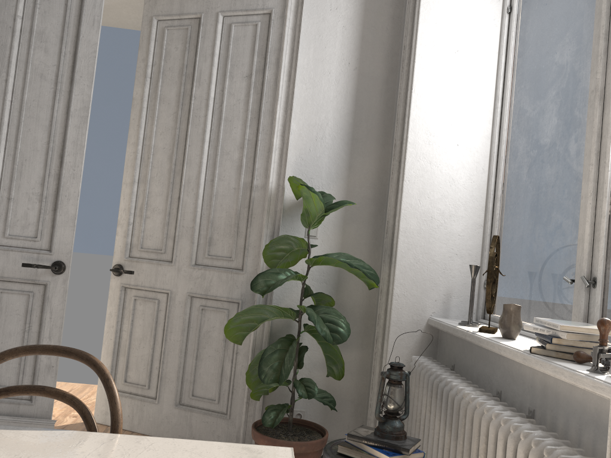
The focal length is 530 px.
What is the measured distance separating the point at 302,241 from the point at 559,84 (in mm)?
1411

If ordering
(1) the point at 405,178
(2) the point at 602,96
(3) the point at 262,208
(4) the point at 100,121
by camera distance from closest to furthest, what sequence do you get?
(2) the point at 602,96, (1) the point at 405,178, (3) the point at 262,208, (4) the point at 100,121

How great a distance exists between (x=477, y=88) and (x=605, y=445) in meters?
1.99

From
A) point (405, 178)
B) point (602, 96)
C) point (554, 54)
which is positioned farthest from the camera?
point (405, 178)

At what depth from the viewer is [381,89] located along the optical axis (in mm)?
3205

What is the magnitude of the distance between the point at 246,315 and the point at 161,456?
1.85 m

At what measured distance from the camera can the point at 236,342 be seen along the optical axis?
9.46ft

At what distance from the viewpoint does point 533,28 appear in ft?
8.56

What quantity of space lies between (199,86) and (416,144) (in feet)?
4.73

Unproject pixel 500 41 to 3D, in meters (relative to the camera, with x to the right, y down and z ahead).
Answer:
(1.06, -1.05, 2.89)

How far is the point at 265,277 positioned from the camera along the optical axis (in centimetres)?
261

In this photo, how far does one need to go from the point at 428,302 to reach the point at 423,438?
2.34ft

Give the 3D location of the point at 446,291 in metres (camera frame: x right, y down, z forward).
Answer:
(0.75, 0.31, 2.81)

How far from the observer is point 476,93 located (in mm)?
2866

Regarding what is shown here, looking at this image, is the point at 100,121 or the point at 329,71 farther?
the point at 100,121

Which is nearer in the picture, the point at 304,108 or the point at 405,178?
the point at 405,178

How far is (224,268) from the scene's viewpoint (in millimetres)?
3204

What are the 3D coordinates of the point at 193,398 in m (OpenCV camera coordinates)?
(-0.68, 0.99, 3.19)

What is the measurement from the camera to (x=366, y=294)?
10.3 ft

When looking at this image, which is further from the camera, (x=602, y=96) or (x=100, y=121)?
(x=100, y=121)

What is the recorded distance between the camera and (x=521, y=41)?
108 inches

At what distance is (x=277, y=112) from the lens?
10.3ft

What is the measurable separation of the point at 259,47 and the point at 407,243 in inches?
59.8
